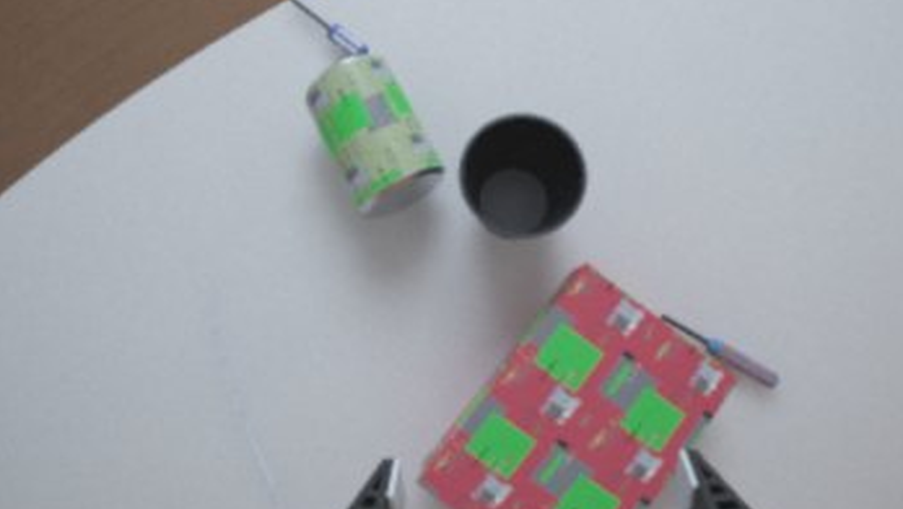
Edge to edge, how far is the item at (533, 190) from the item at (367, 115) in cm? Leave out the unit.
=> 2.0
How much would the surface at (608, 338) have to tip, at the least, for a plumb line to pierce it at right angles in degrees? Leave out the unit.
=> 0
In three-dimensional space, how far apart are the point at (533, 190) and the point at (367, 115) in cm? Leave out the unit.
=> 15.0
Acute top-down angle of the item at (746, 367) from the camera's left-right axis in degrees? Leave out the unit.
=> 31
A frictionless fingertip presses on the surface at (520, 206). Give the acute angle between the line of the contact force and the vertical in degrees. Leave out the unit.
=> 0
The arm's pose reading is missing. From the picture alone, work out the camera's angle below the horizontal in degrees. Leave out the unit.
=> 83
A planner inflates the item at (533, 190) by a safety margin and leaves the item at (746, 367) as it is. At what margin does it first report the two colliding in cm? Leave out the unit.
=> 12.0
